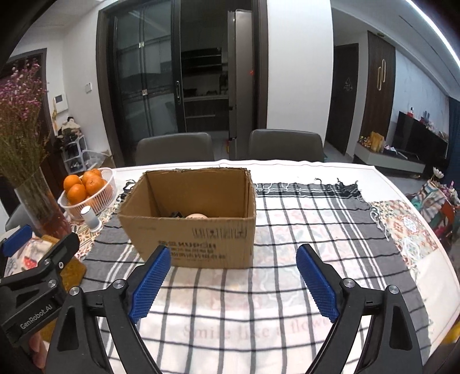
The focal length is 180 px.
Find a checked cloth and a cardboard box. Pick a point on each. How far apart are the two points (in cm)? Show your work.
Checked cloth: at (258, 320), depth ≈ 25.2 cm
Cardboard box: at (218, 242), depth ≈ 27.8 cm
Difference in the image plane ≈ 15.5 cm
Depth difference = 27.8 − 25.2 = 2.6 cm
Distance = √(difference in the image plane² + depth difference²) = √(15.5² + 2.6²) = 15.7 cm
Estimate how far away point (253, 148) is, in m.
0.76
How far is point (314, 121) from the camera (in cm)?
136.7
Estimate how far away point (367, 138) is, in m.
1.99
